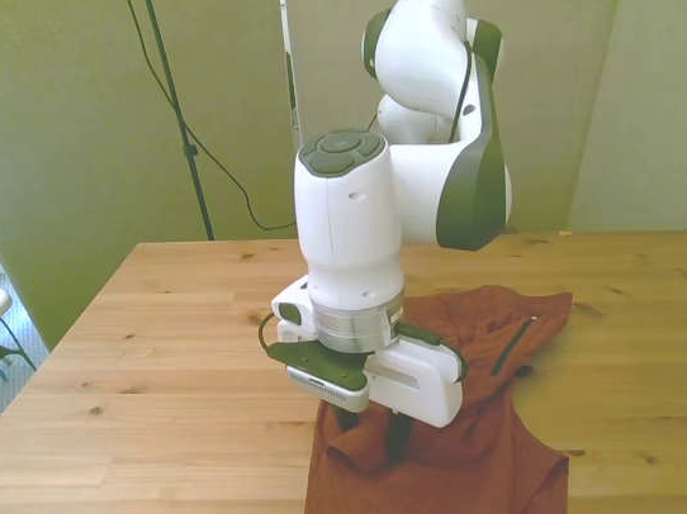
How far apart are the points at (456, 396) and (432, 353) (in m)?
0.054
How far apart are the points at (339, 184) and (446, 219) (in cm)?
11.7
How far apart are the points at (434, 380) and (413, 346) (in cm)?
3.5
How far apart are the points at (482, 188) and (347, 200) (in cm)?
12.6
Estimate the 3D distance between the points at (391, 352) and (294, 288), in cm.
12.0
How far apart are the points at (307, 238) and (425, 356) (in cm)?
14.4
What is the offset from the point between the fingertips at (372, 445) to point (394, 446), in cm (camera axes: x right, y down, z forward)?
2.2, -1.4, -4.5
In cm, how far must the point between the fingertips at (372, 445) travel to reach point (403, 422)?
8.9
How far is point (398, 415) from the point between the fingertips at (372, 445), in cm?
9.4
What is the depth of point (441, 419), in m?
0.447
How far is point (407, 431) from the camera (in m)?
0.525
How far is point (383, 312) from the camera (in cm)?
42.8
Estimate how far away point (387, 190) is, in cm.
38.5
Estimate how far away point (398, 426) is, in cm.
50.1
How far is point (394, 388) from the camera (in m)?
0.465
